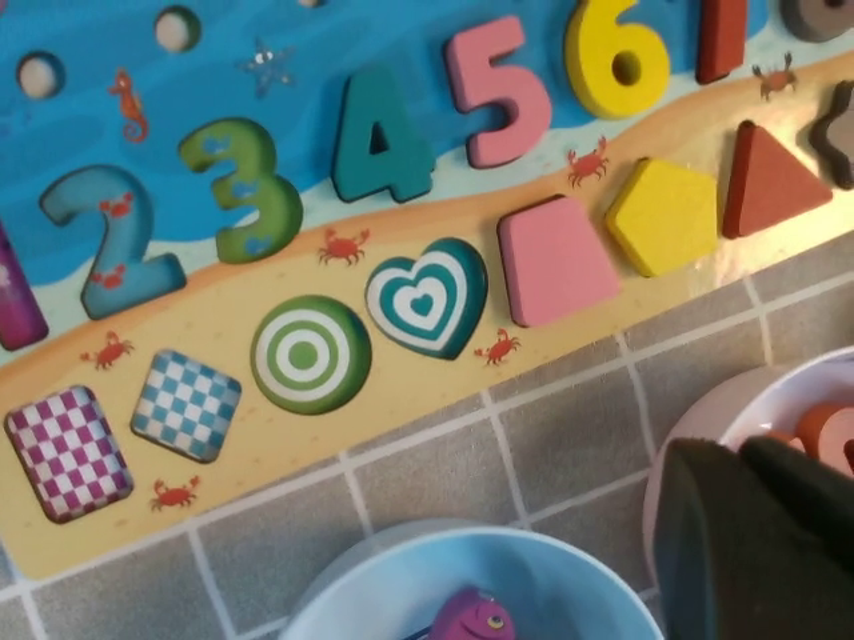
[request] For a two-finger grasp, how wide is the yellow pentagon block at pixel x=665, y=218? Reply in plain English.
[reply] About 3.5 centimeters.
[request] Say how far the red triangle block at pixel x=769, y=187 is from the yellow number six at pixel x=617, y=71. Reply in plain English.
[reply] Looks like 6.0 centimeters.
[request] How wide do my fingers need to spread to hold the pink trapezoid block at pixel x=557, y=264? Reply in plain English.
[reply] Somewhere near 3.1 centimeters.
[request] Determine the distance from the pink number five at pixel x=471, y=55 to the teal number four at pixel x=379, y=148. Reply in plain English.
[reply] Just about 3.7 centimeters.
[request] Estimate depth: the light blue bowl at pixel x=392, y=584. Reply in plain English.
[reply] 24.6 centimeters.
